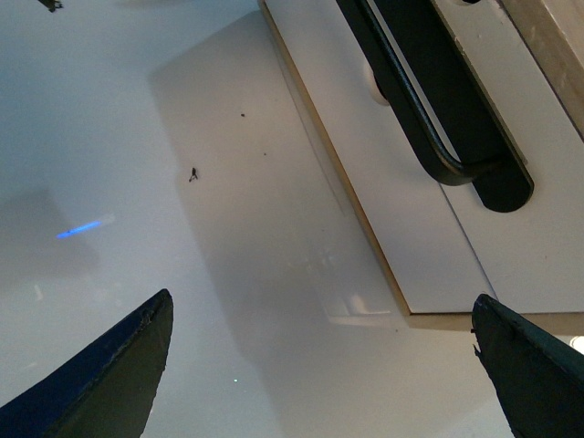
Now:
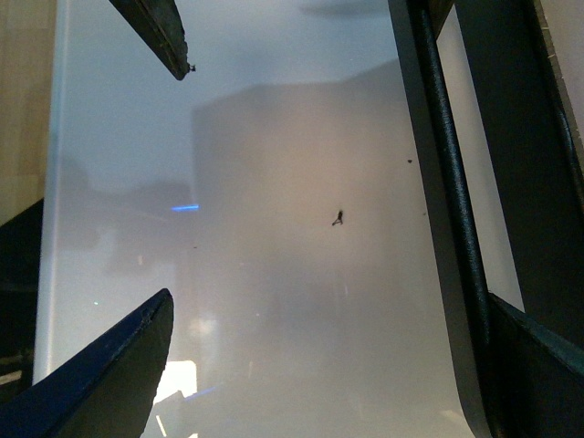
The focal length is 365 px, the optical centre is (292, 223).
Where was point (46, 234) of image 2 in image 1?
out of view
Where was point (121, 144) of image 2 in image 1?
out of view
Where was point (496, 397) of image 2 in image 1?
on the gripper
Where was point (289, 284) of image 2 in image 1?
[164, 239]
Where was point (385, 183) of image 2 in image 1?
[226, 137]
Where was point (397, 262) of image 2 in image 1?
[252, 197]
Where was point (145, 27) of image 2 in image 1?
moved
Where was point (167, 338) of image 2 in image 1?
on the gripper
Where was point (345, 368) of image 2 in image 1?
[230, 293]
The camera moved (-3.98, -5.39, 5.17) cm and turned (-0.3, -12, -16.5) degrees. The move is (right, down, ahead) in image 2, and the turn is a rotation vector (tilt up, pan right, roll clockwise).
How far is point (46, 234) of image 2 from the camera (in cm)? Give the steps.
Same point in image 1: out of view, so can't triangulate
Depth ≈ 25.9 cm
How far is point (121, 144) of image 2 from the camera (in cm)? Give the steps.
Same point in image 1: out of view, so can't triangulate
Depth ≈ 27.7 cm
